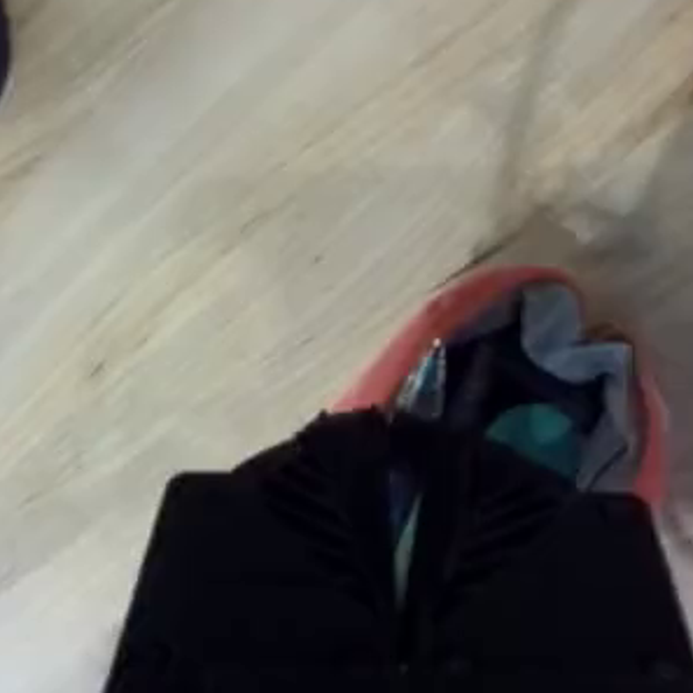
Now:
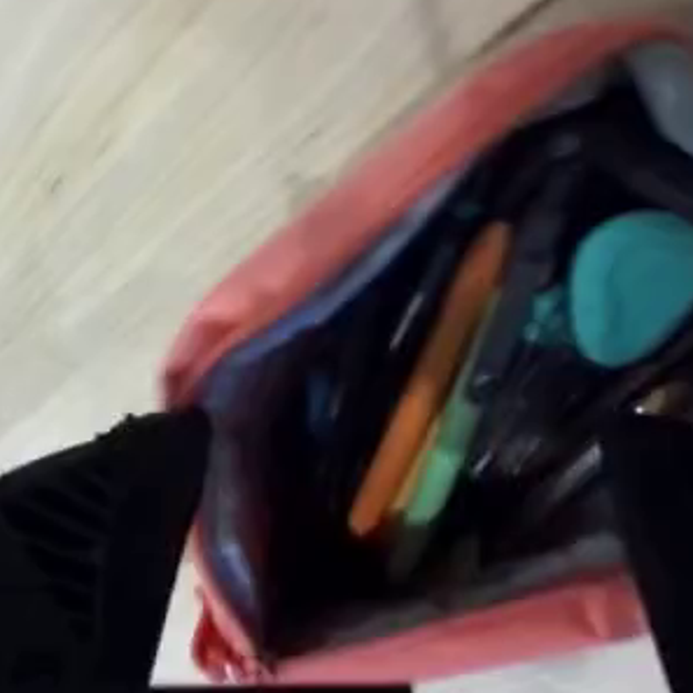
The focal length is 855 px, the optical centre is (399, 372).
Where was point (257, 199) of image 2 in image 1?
[259, 387]
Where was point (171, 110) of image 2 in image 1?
[198, 318]
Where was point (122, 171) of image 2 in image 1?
[153, 361]
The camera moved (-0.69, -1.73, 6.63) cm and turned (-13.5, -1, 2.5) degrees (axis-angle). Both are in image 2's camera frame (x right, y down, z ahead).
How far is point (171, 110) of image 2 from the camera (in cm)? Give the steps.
Same point in image 1: (198, 318)
Lens distortion: small
Corrected for the turn = (198, 318) rotated by (13.5, 1, -2.5) degrees = (199, 119)
Disparity in x = 199 - 171 = 28 px
Pixels from centre = 199 - 399 = -200 px
Depth = (focal length × move right - pixels from centre × move ahead) / disparity = (855 × (-0.69) - (-200) × 6.63) / 28 = (-589.95 - (-1326)) / 28 = 736.05 / 28 = 26.3 cm
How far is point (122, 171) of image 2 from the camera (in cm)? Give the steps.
Same point in image 1: (153, 361)
Lens distortion: small
Corrected for the turn = (153, 361) rotated by (13.5, 1, -2.5) degrees = (157, 167)
Disparity in x = 157 - 122 = 35 px
Pixels from centre = 157 - 399 = -242 px
Depth = (focal length × move right - pixels from centre × move ahead) / disparity = (855 × (-0.69) - (-242) × 6.63) / 35 = (-589.95 - (-1604.46)) / 35 = 1014.51 / 35 = 29.0 cm
